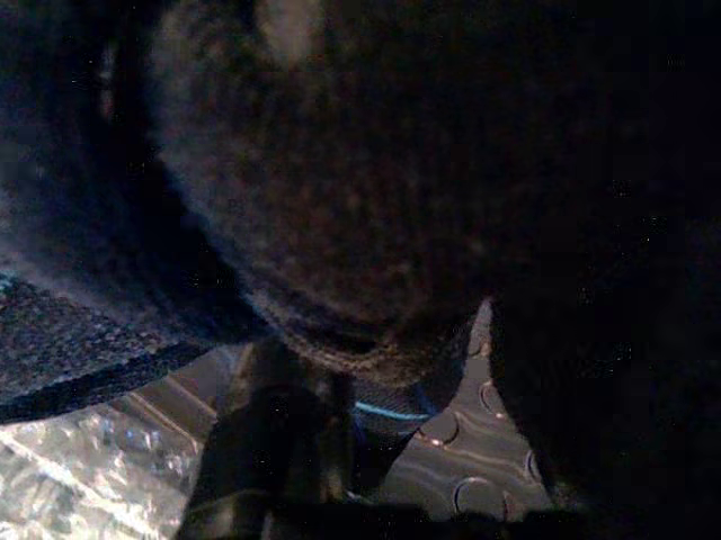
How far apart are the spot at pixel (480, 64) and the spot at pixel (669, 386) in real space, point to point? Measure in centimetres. 4.1 cm
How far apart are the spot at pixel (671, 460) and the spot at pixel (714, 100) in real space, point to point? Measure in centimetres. 3.8 cm
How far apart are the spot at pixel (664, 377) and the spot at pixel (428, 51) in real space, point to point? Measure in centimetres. 4.4 cm
